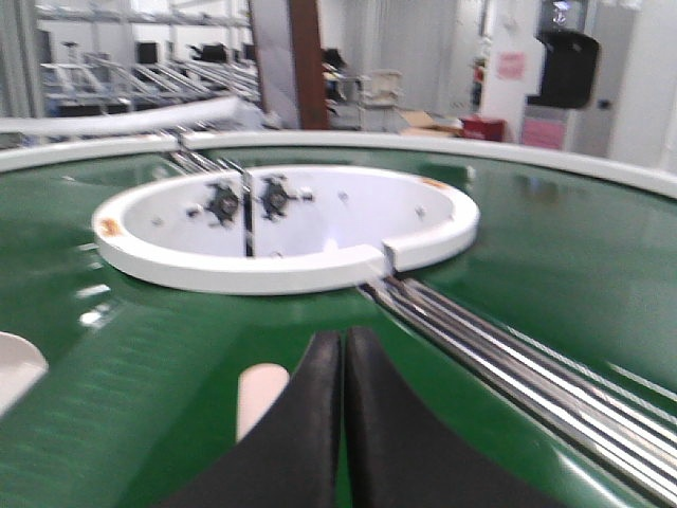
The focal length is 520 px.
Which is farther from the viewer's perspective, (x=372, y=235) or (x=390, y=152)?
(x=390, y=152)

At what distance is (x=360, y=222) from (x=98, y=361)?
737mm

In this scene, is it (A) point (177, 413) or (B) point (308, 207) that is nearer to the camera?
(A) point (177, 413)

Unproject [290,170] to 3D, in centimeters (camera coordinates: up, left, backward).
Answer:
(14.9, 11.6, -119.6)

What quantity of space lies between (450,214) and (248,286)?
423 millimetres

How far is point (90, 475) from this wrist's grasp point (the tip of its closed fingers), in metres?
0.351

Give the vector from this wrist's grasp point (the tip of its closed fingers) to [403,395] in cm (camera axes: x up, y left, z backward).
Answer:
(-3.0, -2.3, -7.7)

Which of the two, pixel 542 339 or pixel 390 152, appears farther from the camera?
pixel 390 152

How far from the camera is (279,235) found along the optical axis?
121.0cm

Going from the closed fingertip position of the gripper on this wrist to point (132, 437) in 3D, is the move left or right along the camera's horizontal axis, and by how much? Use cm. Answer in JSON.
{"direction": "left", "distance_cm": 16.7}

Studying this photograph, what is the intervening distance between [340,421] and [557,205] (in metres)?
1.084

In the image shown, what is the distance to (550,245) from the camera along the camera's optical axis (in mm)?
864

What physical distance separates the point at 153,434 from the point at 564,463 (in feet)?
1.058

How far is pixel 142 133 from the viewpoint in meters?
1.956

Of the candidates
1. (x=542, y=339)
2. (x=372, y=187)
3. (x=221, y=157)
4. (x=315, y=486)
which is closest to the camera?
(x=315, y=486)

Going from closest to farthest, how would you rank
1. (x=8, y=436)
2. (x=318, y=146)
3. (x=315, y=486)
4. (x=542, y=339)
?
(x=315, y=486) → (x=8, y=436) → (x=542, y=339) → (x=318, y=146)

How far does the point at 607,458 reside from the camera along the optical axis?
409mm

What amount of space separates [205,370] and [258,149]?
3.968 feet

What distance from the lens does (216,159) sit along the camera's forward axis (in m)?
1.492

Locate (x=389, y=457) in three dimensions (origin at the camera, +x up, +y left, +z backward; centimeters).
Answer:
(-3.0, -0.7, -7.2)

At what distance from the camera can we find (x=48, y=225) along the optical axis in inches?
35.74

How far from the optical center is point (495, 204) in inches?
42.95

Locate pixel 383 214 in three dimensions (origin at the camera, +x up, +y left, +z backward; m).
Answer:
(0.048, -0.094, -1.154)

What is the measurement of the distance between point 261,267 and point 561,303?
37.8 cm

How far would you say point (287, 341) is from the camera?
1.835ft

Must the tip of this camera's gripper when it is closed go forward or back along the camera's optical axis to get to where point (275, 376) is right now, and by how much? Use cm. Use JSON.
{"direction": "forward", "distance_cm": 28.1}

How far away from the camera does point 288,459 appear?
7.2cm
